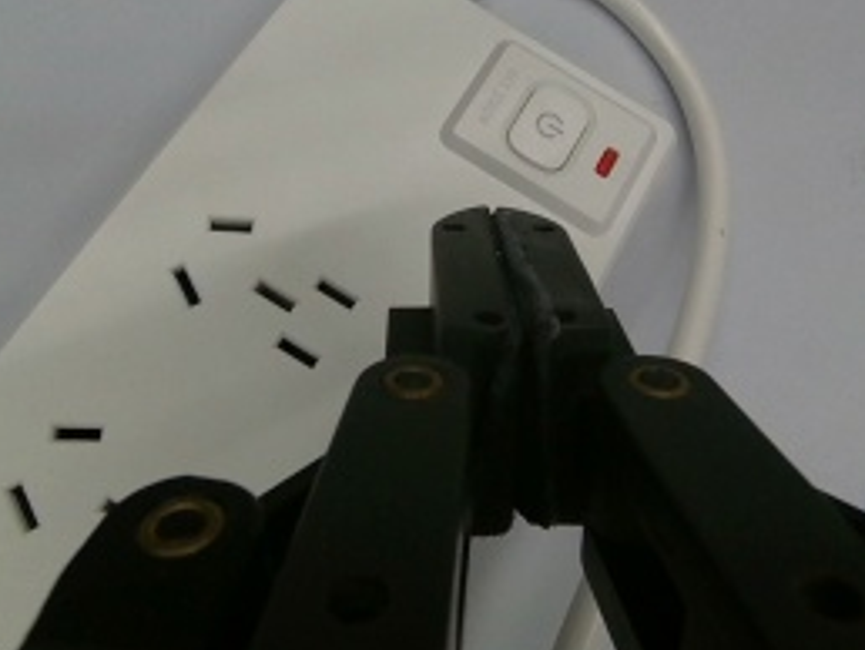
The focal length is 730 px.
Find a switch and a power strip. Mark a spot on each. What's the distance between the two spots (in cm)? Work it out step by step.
Switch: at (548, 125), depth ≈ 14.7 cm
Power strip: at (390, 115), depth ≈ 14.5 cm
Gap across the image ≈ 3.2 cm
Depth gap = 14.7 - 14.5 = 0.2 cm
Distance = √(gap across the image² + depth gap²) = √(3.2² + 0.2²) = 3.2 cm
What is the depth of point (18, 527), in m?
0.12
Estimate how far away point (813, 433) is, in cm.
16.5
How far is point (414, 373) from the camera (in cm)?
7.5
